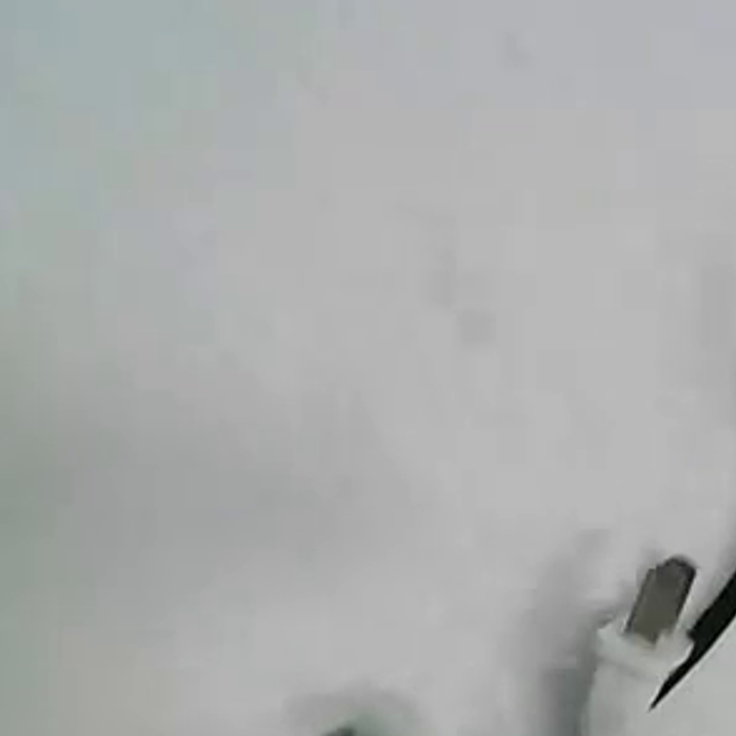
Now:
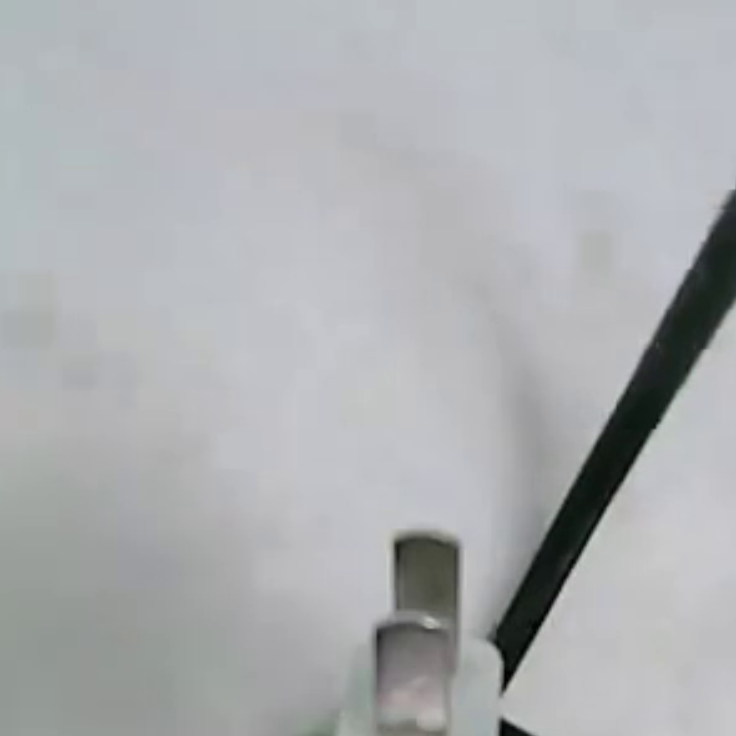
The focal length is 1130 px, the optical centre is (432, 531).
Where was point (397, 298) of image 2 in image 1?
[665, 297]
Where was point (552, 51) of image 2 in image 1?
out of view
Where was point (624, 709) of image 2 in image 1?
out of view
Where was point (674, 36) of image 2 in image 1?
out of view
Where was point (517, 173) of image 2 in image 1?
out of view
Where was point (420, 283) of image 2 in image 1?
[683, 289]
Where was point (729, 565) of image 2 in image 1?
out of view
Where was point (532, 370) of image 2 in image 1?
out of view
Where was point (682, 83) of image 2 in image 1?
out of view
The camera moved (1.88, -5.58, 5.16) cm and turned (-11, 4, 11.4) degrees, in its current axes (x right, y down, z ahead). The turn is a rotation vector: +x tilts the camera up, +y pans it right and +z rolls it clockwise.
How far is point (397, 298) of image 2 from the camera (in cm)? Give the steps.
In image 1: (665, 297)
Lens distortion: small
Corrected for the turn = (665, 297) rotated by (11, -4, -11.4) degrees = (521, 27)
Parallax in y = 27 - 298 = -271 px
Pixels from centre = 27 - 531 = -504 px
Depth = (focal length · move down - pixels from centre · move ahead) / parallax = (1130 · (-5.58) - (-504) · 5.16) / (-271) = (-6305.4 - (-2600.64)) / (-271) = -3704.76 / (-271) = 13.7 cm
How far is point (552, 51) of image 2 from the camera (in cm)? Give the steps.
In image 1: out of view, so can't triangulate
Estimated depth ≈ 12.2 cm
